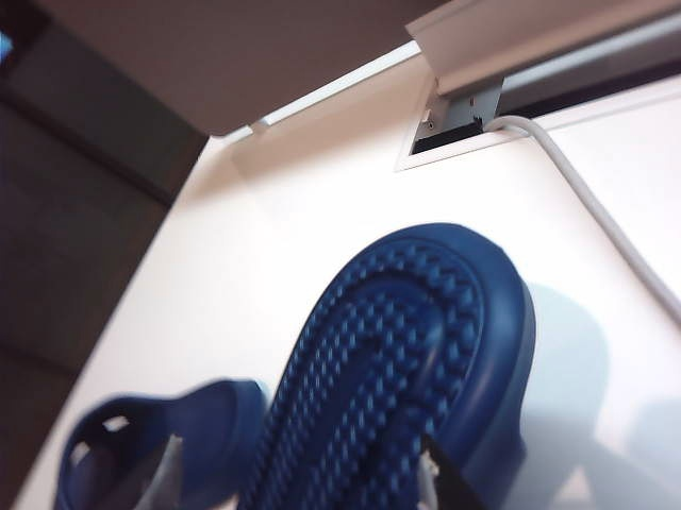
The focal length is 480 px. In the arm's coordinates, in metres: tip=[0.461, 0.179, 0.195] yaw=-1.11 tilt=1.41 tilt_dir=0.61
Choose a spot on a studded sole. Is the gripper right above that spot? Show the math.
Studded sole: at (405, 341)
Spot straight below the gripper: below the image
Offset right in the image: about -0.006 m
Offset up in the image: about 0.052 m
Image right, in the arm's axes = (cos(yaw), sin(yaw)) = (cos(-1.11), sin(-1.11)) = (0.445, -0.896)
Image up, in the arm's axes = (-sin(yaw), cos(yaw)) = (0.896, 0.445)
Move = offset right * image right + offset up * image up = -0.006 * (0.445, -0.896) + 0.052 * (0.896, 0.445) = (0.044, 0.029) m
New position = tip + move = (0.461, 0.179) + (0.044, 0.029) = (0.505, 0.208) m
Length of the move = sqrt(0.044^2 + 0.029^2) = 0.053 m
Lined up (within 0.02 m)? 0.053 >= 0.02, so no
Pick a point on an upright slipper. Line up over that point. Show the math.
Upright slipper: at (137, 436)
Spot straight below the gripper: below the image
Offset right in the image: about -0.343 m
Offset up in the image: about 0.147 m
Image right, in the arm's axes = (cos(yaw), sin(yaw)) = (cos(-1.11), sin(-1.11)) = (0.445, -0.896)
Image up, in the arm's axes = (-sin(yaw), cos(yaw)) = (0.896, 0.445)
Move = offset right * image right + offset up * image up = -0.343 * (0.445, -0.896) + 0.147 * (0.896, 0.445) = (-0.021, 0.373) m
New position = tip + move = (0.461, 0.179) + (-0.021, 0.373) = (0.440, 0.552) m
Length of the move = sqrt((-0.021)^2 + 0.373^2) = 0.374 m
Lined up before the move (within 0.02 m)? 0.374 >= 0.02, so no
